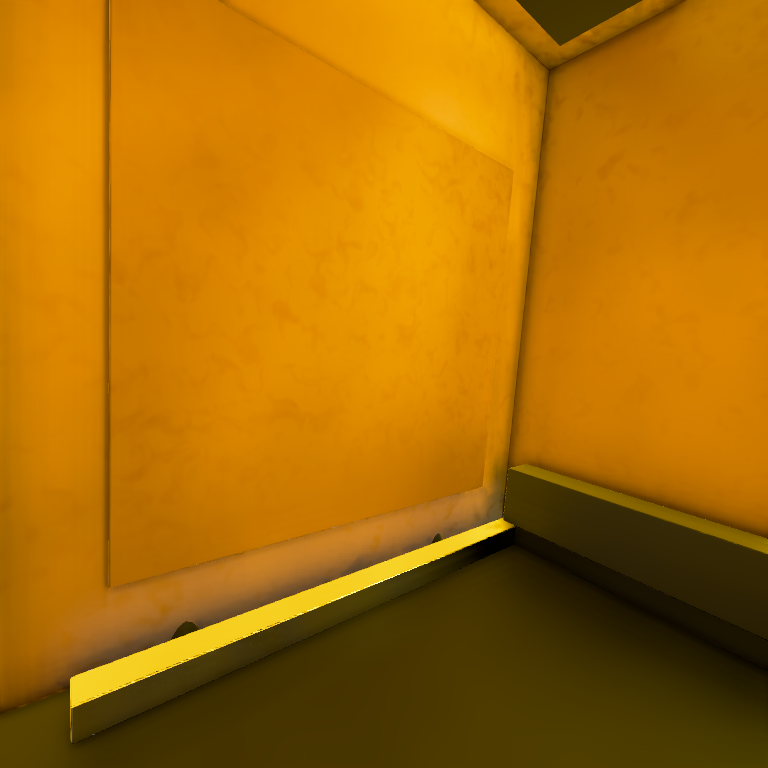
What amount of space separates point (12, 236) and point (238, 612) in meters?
0.44

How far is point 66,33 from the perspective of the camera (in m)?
0.32

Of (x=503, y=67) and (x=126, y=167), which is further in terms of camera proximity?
(x=503, y=67)

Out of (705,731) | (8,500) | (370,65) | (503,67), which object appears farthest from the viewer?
(503,67)

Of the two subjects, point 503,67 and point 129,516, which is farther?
point 503,67

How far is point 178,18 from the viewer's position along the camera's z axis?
36.2cm

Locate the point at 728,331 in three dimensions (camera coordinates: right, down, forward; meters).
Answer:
(0.460, -0.070, 0.530)

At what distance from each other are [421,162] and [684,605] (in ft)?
2.28

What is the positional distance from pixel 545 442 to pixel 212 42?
0.73 metres

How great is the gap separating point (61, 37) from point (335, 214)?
0.27 m

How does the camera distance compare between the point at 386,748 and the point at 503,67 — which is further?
the point at 503,67

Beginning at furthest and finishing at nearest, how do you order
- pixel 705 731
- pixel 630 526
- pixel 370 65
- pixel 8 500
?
pixel 630 526, pixel 370 65, pixel 705 731, pixel 8 500

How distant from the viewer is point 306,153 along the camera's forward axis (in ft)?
1.49

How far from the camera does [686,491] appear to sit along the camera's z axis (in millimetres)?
568

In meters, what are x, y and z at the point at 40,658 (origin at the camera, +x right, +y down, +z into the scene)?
(-0.311, 0.249, 0.360)

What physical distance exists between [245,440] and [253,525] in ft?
0.34

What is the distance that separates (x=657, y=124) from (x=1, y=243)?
0.81 m

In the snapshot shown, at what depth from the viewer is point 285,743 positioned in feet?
1.11

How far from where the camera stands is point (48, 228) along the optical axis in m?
0.33

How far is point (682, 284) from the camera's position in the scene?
22.42 inches

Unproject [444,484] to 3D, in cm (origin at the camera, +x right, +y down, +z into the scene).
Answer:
(10.3, 17.1, 67.6)

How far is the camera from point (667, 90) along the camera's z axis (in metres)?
0.58

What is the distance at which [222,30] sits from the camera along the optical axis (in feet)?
1.26
